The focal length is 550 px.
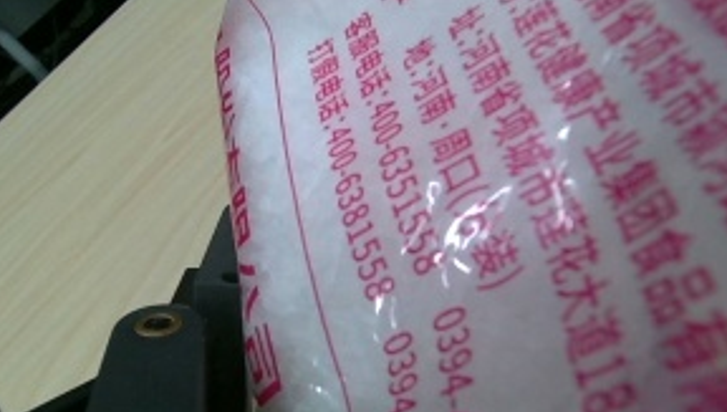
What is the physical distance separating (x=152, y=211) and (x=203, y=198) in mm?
31

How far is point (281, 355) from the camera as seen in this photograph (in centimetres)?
6.3

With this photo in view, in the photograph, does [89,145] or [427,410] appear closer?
[427,410]

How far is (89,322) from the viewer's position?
251mm

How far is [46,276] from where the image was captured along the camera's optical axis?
0.916 feet

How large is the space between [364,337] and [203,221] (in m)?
0.220

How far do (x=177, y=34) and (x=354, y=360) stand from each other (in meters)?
0.360

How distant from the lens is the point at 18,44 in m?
1.386

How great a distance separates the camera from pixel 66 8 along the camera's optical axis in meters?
1.576

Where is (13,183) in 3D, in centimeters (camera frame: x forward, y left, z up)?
(34.0, 22.7, 1.5)

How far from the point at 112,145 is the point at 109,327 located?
127 millimetres

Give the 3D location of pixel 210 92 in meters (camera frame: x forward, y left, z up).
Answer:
(0.319, 0.090, 0.066)

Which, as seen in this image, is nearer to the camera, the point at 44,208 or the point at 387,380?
the point at 387,380

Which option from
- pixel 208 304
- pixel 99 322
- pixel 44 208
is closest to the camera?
pixel 208 304

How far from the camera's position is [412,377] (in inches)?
2.14

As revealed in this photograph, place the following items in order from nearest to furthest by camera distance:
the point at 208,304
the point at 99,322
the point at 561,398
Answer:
1. the point at 561,398
2. the point at 208,304
3. the point at 99,322

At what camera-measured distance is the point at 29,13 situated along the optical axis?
4.556 ft

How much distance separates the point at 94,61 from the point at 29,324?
20.9cm

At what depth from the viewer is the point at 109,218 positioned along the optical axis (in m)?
0.288

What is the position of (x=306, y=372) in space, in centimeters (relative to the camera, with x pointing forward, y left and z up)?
(6.1, 0.7, -1.9)

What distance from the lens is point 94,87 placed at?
371mm
